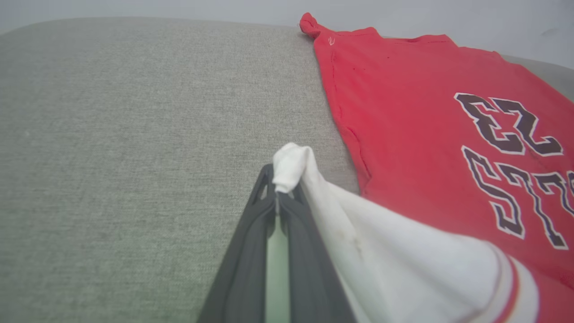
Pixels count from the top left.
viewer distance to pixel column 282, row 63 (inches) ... 9
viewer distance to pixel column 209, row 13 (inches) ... 18
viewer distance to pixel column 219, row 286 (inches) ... 2
